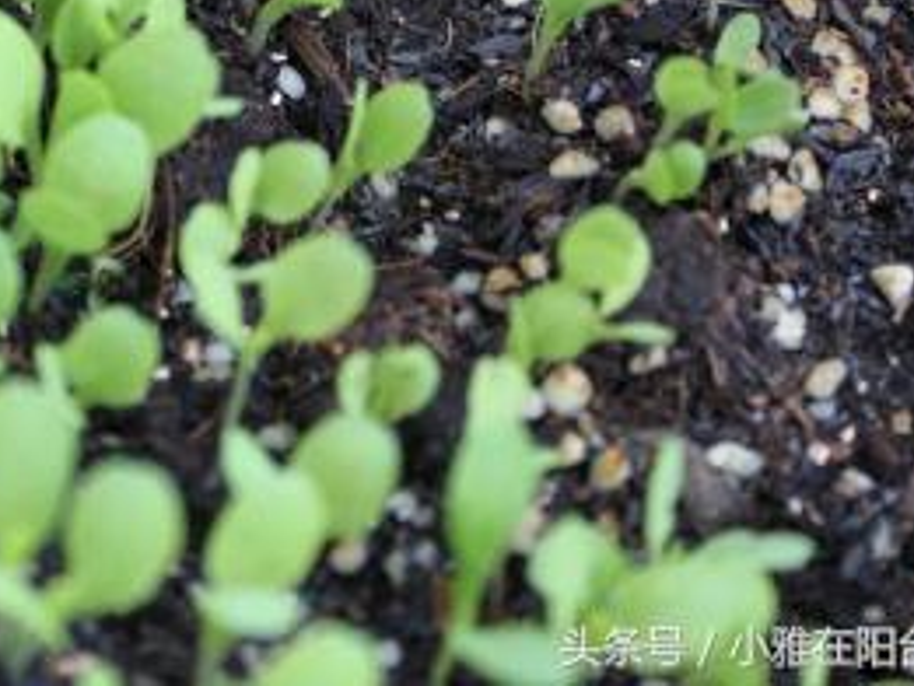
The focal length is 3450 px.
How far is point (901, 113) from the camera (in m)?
0.460
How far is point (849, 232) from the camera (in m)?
0.447
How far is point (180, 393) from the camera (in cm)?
41.9
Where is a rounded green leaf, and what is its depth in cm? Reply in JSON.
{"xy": [15, 467], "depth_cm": 36.4}
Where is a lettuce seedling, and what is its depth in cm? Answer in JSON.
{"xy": [26, 523], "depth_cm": 36.7}
